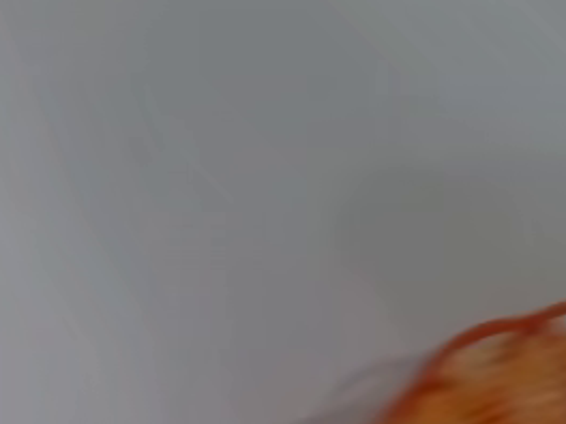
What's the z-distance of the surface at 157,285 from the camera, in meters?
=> The estimated depth of the surface at 157,285 from the camera is 0.355 m.
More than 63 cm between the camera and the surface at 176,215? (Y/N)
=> N
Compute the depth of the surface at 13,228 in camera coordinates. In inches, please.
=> From where the picture was taken, the surface at 13,228 is about 13.9 in away.
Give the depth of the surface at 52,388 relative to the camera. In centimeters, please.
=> The distance from the camera to the surface at 52,388 is 33.3 cm.
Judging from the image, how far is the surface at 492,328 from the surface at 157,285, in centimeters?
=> The real-world distance between the surface at 492,328 and the surface at 157,285 is approximately 9.4 cm.
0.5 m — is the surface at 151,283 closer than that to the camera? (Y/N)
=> Y
